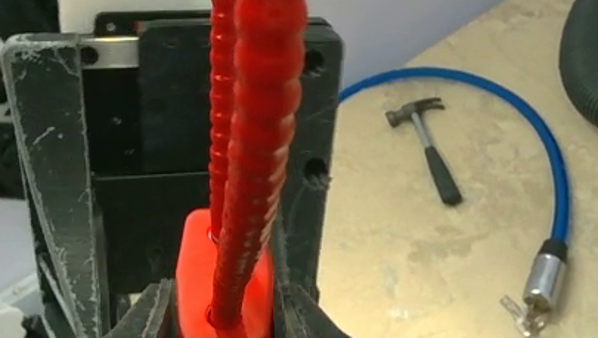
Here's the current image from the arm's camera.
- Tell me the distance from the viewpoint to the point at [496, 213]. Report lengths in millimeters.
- 619 millimeters
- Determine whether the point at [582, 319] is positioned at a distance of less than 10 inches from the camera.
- no
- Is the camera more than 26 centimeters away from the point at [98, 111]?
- no
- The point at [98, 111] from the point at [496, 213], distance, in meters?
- 0.502 meters
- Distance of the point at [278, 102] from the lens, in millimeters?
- 66 millimeters
